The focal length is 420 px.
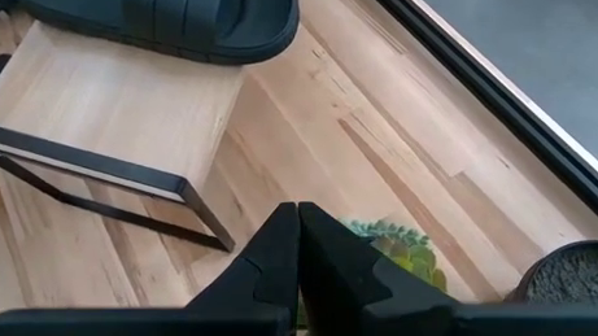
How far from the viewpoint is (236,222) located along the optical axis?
1.386 ft

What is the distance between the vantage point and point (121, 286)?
40.0cm

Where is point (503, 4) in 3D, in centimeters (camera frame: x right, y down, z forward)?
(77.7, -62.5, 164.1)

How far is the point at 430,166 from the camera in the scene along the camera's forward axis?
443mm

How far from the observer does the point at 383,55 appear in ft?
1.627

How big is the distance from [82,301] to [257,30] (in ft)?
1.004

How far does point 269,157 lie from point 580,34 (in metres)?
1.614

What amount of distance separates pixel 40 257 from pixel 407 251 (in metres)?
0.355

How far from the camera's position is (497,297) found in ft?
1.301

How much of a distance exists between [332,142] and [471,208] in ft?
0.491

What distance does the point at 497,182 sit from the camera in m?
0.436

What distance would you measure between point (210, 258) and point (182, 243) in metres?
0.034

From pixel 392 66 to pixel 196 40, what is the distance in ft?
0.882

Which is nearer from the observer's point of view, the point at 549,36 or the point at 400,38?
the point at 400,38

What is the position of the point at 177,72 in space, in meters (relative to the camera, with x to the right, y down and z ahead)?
(-0.094, -0.073, 0.312)

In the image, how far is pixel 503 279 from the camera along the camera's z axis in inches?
15.82

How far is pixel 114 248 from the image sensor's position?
0.413m

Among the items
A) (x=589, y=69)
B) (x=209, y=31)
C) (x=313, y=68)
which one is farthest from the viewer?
(x=589, y=69)

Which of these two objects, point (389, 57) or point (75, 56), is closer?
point (75, 56)

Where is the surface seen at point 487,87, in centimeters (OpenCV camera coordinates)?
(19.9, -8.6, 46.3)

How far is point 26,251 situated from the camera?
0.412 m

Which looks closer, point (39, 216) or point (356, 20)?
point (39, 216)

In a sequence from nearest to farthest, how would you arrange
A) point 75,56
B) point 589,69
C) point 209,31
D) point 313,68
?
point 209,31 → point 75,56 → point 313,68 → point 589,69
